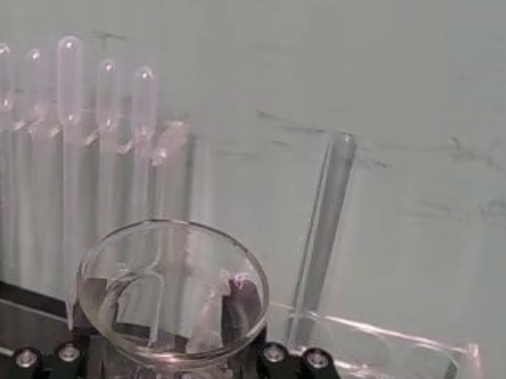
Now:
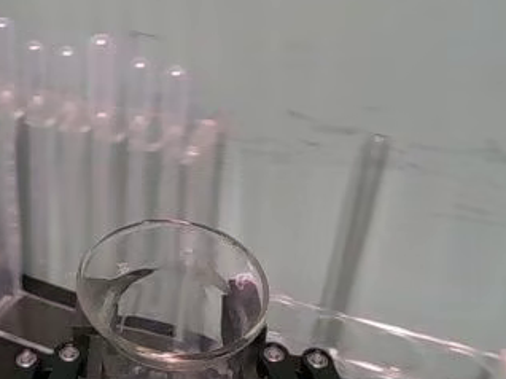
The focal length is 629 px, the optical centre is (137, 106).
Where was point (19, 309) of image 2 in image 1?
out of view
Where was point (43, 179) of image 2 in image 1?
[14, 182]
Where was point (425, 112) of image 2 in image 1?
[391, 111]
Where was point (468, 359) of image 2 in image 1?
[436, 354]
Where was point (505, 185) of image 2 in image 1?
[469, 182]
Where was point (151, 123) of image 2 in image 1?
[121, 125]
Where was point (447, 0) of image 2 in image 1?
[411, 1]
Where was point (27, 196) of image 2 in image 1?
out of view
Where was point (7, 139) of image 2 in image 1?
out of view
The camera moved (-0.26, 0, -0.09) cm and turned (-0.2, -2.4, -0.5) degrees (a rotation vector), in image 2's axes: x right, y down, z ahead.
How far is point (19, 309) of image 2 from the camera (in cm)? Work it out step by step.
Match in image 1: out of view, so can't triangulate
Depth by eye ~ 46.2 cm
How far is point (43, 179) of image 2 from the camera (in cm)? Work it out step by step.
Match in image 1: (14, 182)
Lens distortion: small
Without the rotation = (14, 182) rotated by (0.2, 2.4, 0.5) degrees = (41, 178)
Parallax in x = 41 - 43 = -2 px, too small to triangulate
Depth by eye ~ 46.3 cm
